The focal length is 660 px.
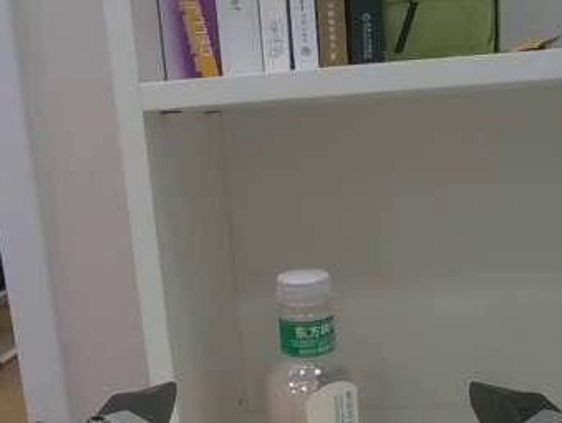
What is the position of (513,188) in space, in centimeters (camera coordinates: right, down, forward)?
(23.0, -2.3, 64.3)

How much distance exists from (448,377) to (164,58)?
434 millimetres

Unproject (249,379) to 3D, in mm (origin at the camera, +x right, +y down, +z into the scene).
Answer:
(-34, 182, 704)

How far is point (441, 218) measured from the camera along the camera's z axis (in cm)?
65.6

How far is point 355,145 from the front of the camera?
25.80 inches

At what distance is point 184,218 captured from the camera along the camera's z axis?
515 mm

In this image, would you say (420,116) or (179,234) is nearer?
(179,234)

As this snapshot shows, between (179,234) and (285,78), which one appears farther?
(179,234)

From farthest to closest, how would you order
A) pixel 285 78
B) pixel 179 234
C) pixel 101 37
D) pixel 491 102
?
pixel 101 37 > pixel 491 102 > pixel 179 234 > pixel 285 78

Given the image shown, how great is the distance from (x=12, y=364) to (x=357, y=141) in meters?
2.773

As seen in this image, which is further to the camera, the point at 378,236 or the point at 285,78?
the point at 378,236

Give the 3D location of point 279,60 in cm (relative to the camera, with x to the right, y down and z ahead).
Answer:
(-0.1, -10.7, 47.1)

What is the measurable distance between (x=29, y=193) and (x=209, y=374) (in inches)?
11.84

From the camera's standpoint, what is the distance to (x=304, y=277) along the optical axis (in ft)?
1.535

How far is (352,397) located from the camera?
1.539ft

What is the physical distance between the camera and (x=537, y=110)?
0.629 meters

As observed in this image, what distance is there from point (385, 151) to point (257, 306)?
0.209m

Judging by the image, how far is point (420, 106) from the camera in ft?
2.106

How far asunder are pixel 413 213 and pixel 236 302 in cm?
20.7

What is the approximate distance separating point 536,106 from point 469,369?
0.898ft

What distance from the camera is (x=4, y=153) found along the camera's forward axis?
702mm

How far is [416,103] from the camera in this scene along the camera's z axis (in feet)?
2.107

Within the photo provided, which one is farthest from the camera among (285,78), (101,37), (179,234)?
(101,37)
